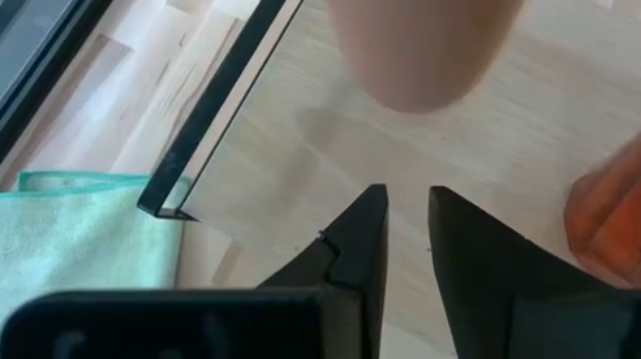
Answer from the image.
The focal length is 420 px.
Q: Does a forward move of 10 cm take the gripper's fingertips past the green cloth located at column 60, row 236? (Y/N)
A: N.
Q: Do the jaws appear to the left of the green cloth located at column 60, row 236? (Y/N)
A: N.
